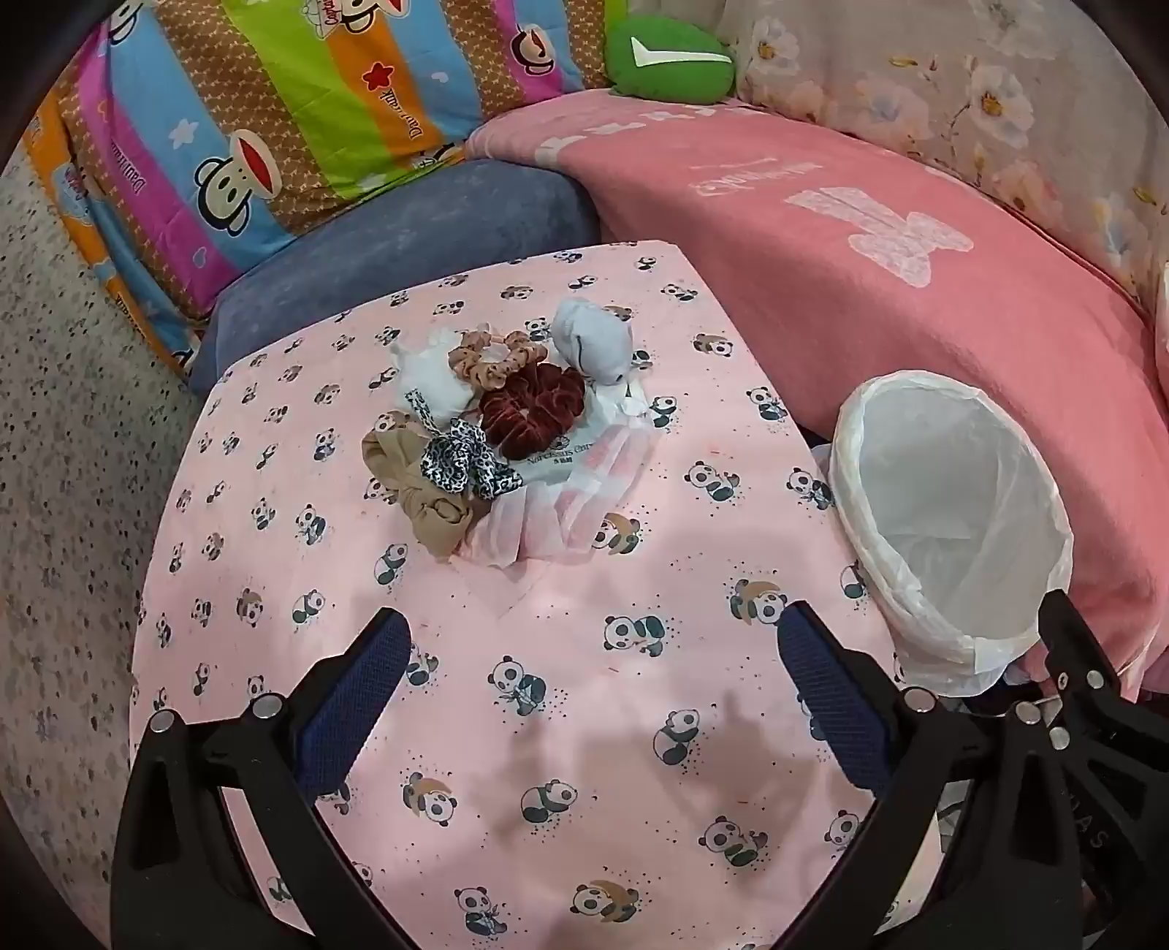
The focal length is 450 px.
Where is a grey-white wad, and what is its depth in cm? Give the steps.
Pixel: (591, 340)
Endpoints: (573, 367), (614, 315)
Size in pixels = sqrt((614 - 573)**2 + (367 - 315)**2) = 66 px
Actual size ~ 4.6 cm
Distance = focal length * actual size / size in pixels = 450 * 4.6 / 66 = 31.4 cm
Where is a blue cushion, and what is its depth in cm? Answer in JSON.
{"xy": [408, 235], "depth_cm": 61.6}
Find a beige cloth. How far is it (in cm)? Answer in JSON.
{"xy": [419, 489], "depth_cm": 27.2}
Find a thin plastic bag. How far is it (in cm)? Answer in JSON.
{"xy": [577, 489], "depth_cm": 28.4}
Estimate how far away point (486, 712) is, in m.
0.226
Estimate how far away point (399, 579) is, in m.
0.277
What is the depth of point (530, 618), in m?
0.256
